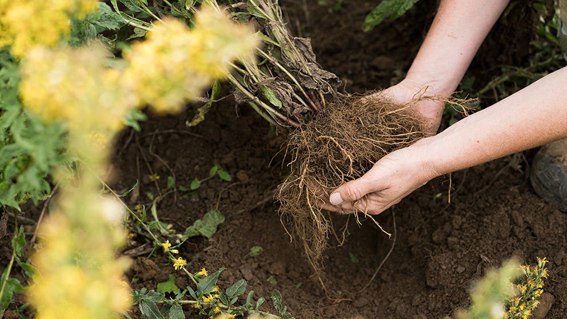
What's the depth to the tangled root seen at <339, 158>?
68.8cm
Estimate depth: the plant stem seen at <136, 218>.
60.2cm
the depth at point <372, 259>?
79.5cm
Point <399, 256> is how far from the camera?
77.6cm
